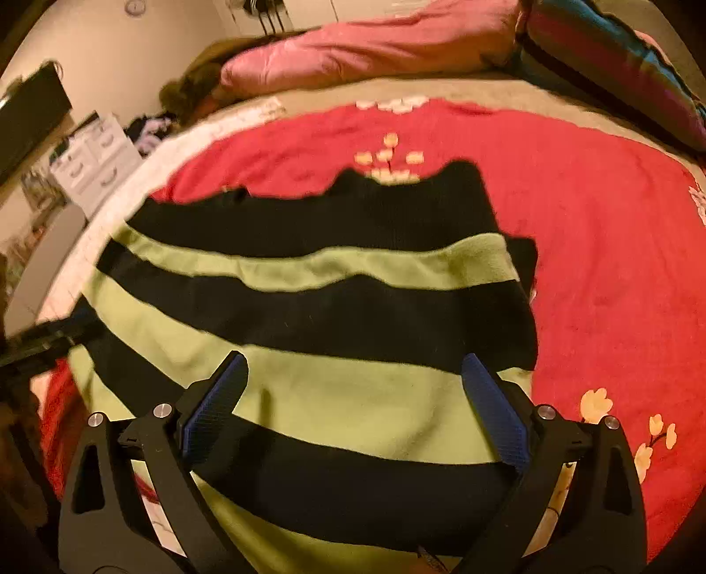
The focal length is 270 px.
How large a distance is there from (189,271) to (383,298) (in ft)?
0.513

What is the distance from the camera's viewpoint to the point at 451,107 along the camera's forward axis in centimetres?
26.7

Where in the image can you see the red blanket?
[608,265]

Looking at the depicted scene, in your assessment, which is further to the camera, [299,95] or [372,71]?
[299,95]

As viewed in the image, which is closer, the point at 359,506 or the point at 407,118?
the point at 359,506

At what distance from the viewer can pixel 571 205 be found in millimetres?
159

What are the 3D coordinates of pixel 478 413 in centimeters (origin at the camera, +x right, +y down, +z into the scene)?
(4.8, 5.0, 8.7)

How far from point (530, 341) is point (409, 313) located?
0.181 ft

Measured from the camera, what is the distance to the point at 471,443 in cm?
8.5

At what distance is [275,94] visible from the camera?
1.998 feet

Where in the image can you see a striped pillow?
(617, 66)

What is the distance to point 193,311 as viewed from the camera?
0.158m

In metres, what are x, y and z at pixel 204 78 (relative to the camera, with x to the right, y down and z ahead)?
(-0.507, -0.693, 0.631)

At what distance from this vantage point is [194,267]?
0.608 ft

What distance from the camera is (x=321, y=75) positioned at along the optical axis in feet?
1.657

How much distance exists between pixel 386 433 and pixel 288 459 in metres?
0.045

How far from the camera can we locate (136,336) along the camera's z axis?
0.515 ft

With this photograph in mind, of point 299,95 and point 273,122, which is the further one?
point 299,95

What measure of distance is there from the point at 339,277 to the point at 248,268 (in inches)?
2.63
